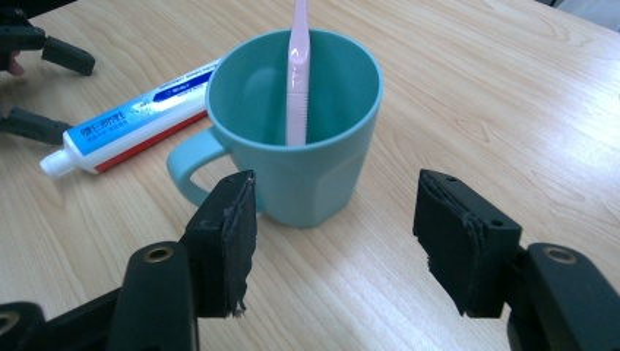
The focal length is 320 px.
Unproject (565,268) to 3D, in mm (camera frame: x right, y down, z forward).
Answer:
(50, 18, 61)

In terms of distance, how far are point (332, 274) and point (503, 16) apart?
33.8 centimetres

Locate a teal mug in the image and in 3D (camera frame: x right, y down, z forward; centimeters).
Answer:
(309, 179), at (0.0, 0.2, 15.6)

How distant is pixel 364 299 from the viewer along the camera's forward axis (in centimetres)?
19.5

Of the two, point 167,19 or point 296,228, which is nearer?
point 296,228

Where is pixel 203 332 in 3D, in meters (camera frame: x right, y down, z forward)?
(-0.063, 0.094, 0.189)

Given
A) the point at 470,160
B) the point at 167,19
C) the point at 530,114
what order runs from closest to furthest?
the point at 470,160 → the point at 530,114 → the point at 167,19

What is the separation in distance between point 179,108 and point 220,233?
220 millimetres

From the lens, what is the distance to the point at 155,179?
251 mm

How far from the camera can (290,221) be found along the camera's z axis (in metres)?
0.213

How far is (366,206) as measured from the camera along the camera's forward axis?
229mm

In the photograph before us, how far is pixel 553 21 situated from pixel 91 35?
51.2 centimetres

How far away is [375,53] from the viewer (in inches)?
12.61

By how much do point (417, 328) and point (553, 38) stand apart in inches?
12.72

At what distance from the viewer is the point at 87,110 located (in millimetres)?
297

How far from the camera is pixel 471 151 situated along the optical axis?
0.251m

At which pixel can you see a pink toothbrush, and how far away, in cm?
[297, 75], 17.8 cm

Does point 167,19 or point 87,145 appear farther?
point 167,19

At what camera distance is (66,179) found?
25.6 centimetres
